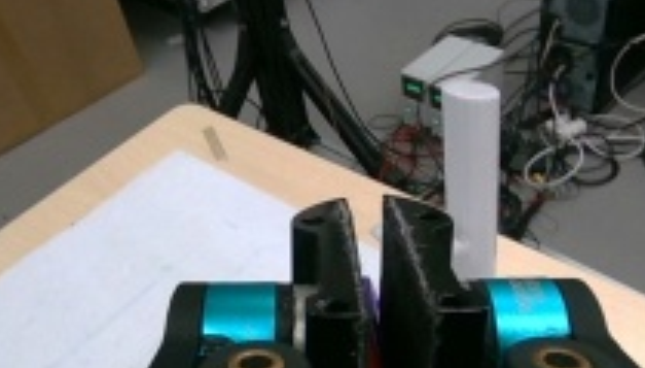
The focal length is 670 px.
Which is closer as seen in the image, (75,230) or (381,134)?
(75,230)

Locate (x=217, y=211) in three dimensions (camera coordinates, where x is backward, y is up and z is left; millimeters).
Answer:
(-611, -26, 96)

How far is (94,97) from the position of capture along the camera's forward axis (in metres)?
2.099

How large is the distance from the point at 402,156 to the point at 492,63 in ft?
0.971

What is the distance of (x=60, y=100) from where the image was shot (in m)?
2.022

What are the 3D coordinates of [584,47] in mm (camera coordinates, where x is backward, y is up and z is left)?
(-1537, 300, -582)

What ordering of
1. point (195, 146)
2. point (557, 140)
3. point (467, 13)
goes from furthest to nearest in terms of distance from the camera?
point (467, 13), point (557, 140), point (195, 146)

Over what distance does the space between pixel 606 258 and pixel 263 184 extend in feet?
2.953

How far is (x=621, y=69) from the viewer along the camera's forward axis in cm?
161.9

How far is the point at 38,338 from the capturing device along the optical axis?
1.730 ft

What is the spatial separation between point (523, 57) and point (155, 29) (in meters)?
1.307

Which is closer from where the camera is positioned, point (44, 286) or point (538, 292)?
point (538, 292)

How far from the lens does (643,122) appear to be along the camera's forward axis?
5.103 ft

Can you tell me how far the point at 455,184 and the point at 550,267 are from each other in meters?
0.303

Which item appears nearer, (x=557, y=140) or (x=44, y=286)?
(x=44, y=286)

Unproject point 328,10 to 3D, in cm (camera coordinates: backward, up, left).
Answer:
(-227.0, 56.9, -1.8)

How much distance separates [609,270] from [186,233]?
0.968 meters

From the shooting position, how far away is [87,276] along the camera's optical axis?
57.2 centimetres

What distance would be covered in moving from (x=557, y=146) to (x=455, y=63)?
30.8cm

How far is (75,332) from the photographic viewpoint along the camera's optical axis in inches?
20.67

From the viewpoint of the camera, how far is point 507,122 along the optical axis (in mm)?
1610

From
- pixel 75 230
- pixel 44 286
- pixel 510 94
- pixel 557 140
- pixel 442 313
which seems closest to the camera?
pixel 442 313

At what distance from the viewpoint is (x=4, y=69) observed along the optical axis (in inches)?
73.61
